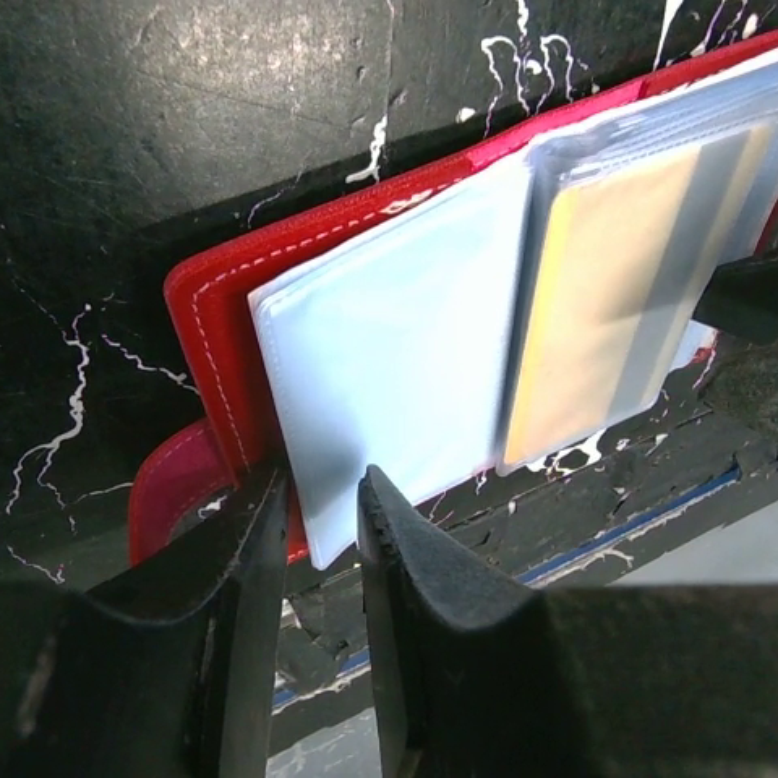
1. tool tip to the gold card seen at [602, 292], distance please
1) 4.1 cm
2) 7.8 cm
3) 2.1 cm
2)
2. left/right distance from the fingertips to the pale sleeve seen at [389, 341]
1.4 cm right.
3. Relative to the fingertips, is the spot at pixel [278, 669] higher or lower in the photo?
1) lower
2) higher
1)
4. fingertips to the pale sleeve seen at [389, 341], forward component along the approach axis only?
0.7 cm.
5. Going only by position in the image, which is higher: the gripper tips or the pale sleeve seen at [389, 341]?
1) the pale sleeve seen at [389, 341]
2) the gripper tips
1)
